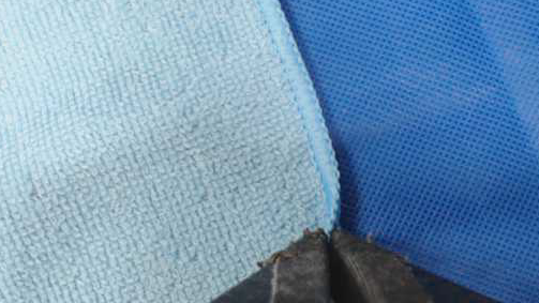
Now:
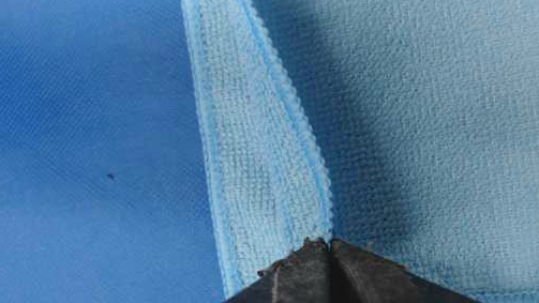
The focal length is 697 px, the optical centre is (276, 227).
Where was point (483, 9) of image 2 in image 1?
out of view
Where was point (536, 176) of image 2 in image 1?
out of view
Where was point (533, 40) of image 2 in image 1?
out of view
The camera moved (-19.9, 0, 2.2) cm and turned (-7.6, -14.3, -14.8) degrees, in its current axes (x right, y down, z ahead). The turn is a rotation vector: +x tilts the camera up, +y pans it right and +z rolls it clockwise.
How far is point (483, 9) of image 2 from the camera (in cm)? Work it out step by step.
Match in image 1: out of view, so can't triangulate
Estimated depth ≈ 18.6 cm
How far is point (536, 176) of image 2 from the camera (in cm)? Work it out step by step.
Match in image 1: out of view, so can't triangulate
Estimated depth ≈ 18.1 cm
